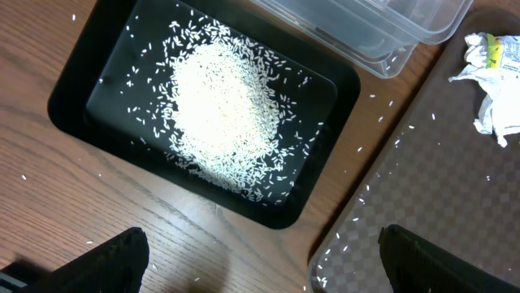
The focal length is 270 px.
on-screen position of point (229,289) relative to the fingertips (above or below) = below
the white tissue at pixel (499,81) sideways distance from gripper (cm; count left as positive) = -26.1
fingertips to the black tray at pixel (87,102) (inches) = 11.1
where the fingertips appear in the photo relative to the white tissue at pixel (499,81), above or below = below
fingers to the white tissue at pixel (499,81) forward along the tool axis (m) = 0.219
